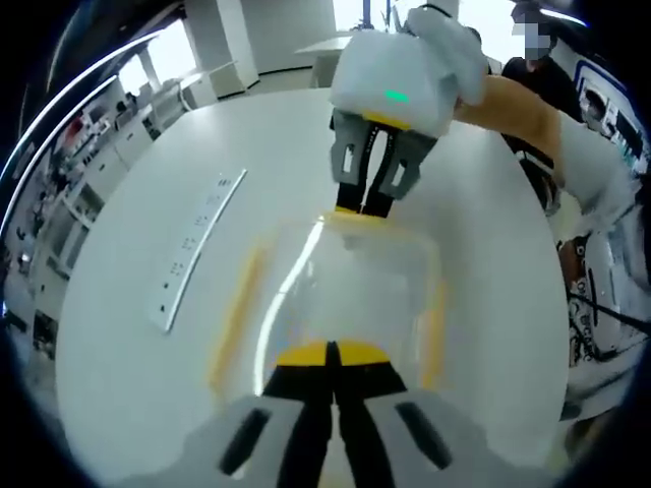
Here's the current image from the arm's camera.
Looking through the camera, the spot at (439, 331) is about 0.19 metres away.
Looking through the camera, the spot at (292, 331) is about 0.20 metres away.
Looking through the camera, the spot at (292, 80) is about 3.08 metres away.
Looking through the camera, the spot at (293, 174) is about 0.33 metres away.
